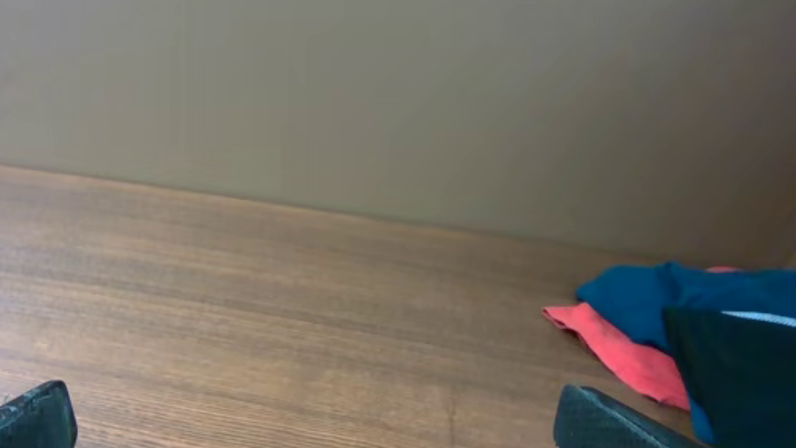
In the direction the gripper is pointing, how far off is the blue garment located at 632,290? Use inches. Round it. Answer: 12 in.
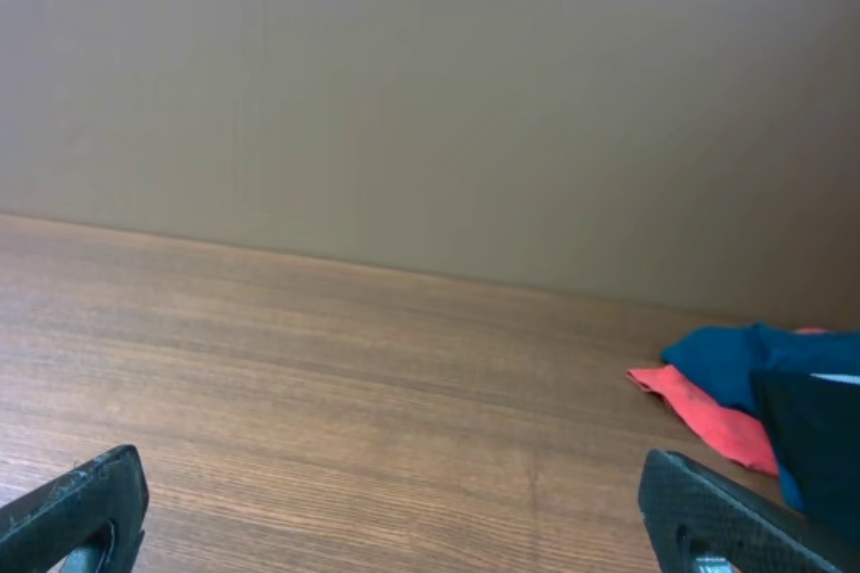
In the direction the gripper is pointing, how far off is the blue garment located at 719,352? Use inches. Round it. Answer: 12 in.
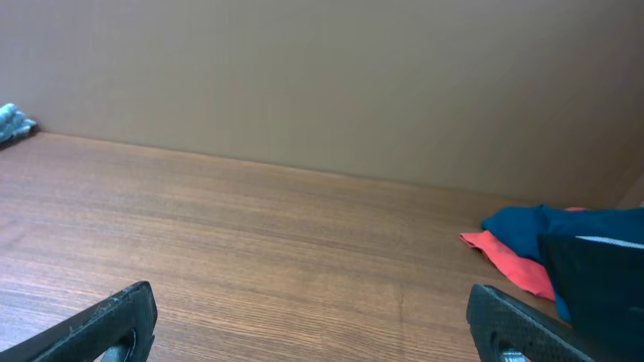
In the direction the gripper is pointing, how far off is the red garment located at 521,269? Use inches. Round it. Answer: 10 in.
